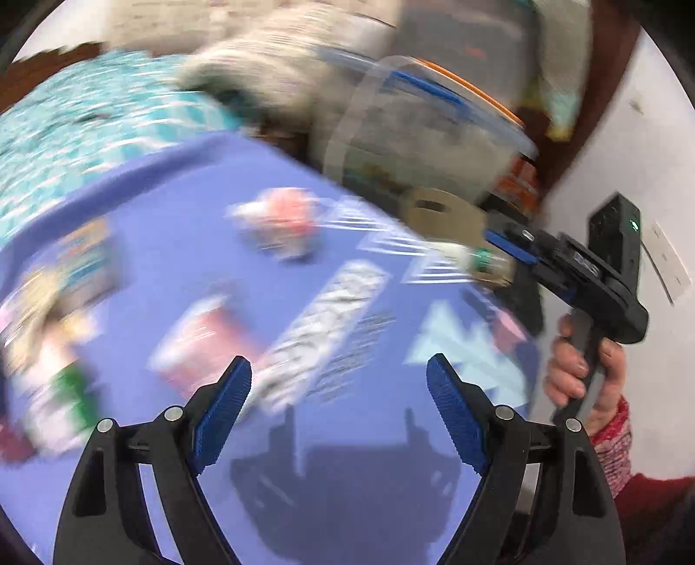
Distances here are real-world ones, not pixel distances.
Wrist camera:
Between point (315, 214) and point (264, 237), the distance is 104mm.
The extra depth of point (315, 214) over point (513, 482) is 286mm.
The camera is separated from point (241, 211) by 237mm.
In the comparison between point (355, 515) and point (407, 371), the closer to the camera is point (355, 515).
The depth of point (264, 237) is 242mm.
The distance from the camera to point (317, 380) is 206mm.
